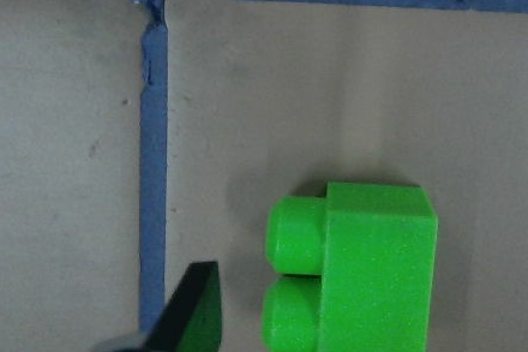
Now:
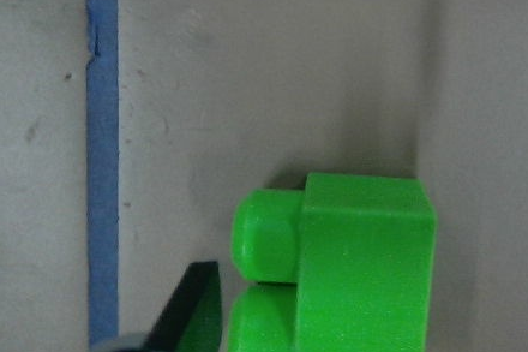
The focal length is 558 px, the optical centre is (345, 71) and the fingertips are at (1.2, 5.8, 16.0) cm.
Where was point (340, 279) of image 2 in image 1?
[357, 272]
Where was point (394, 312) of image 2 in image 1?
[402, 300]
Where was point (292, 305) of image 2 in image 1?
[317, 294]
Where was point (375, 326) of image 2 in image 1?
[386, 312]
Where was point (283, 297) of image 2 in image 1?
[309, 287]
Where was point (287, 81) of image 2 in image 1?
[310, 104]
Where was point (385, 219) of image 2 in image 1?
[394, 221]
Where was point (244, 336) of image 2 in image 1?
[276, 321]
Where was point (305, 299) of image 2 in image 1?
[328, 289]
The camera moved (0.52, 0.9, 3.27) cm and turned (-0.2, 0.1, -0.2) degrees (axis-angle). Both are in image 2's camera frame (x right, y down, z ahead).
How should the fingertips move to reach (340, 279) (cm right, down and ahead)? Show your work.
Same point in image 1: (357, 272)
Lens distortion: small, but the parallax is too slight for a reliable depth
Depth by eye ≈ 15.5 cm
Right of the camera = (x - centre x) · depth / focal length = (340 - 345) · 15.5 / 558 = -0.1 cm
Down from the camera = (y - centre y) · depth / focal length = (279 - 71) · 15.5 / 558 = 5.8 cm
From the fingertips = (right, down, depth) - fingertips = (-0.1, 5.8, 15.5) - (1.2, 5.8, 16.0) = (-1.3, 0.0, -0.5) cm
Would the fingertips close on that exact spot? yes
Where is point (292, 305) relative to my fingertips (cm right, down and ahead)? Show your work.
Same point in image 1: (317, 294)
Lens distortion: small
Without the rotation = (317, 294) rotated by (0.2, -0.1, 0.2) degrees = (315, 292)
Parallax in x = 315 - 292 = 23 px
Pixels from centre = 315 - 345 = -30 px
Depth = (focal length · move right - pixels from centre · move ahead) / parallax = (558 · 0.52 - (-30) · 3.27) / 23 = (290.16 - (-98.1)) / 23 = 388.26 / 23 = 16.9 cm
Right of the camera = (x - centre x) · depth / focal length = (292 - 345) · 16.9 / 558 = -1.6 cm
Down from the camera = (y - centre y) · depth / focal length = (305 - 71) · 16.9 / 558 = 7.1 cm
From the fingertips = (right, down, depth) - fingertips = (-1.6, 7.1, 16.9) - (1.2, 5.8, 16.0) = (-2.8, 1.3, 0.9) cm
Would the fingertips close on that exact spot? maybe
